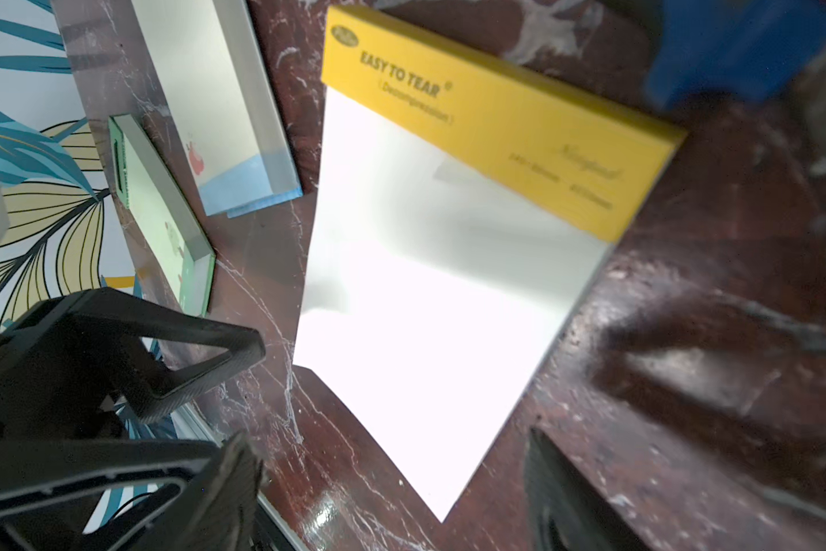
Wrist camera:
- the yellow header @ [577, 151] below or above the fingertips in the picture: above
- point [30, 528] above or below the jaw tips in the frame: below
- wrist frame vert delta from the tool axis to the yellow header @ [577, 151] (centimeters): up 7
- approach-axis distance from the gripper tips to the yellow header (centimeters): 1
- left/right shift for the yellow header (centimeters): right 4
